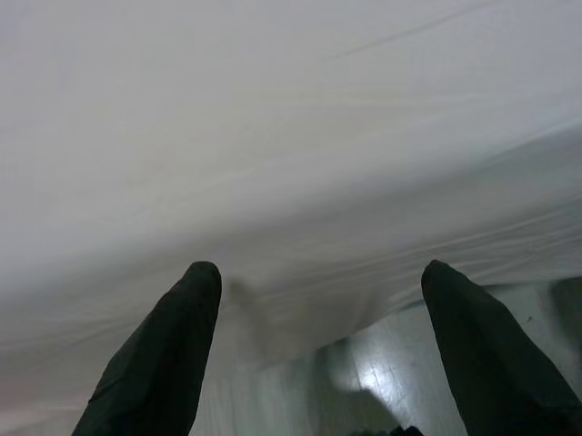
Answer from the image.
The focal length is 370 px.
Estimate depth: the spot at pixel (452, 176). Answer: approximately 5.7 inches
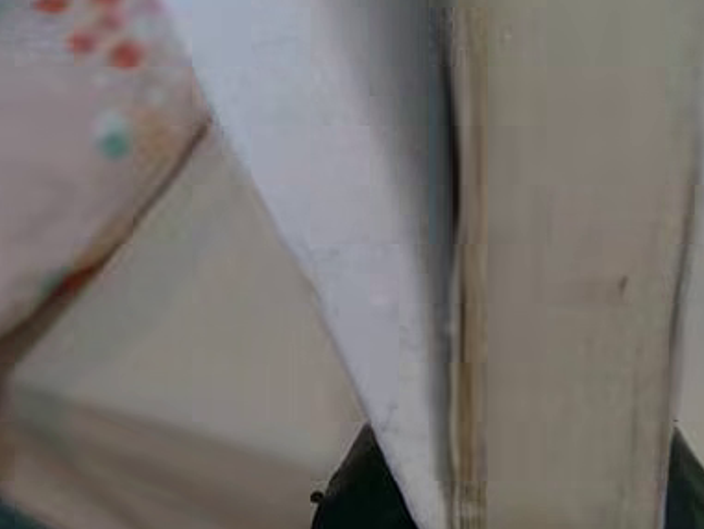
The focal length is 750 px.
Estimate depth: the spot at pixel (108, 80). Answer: approximately 23.9 inches
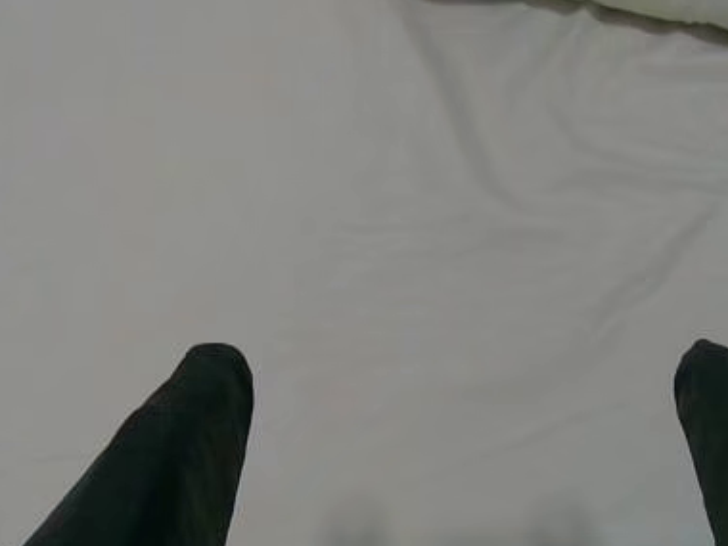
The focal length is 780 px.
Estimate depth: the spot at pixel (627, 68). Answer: approximately 16.5 inches
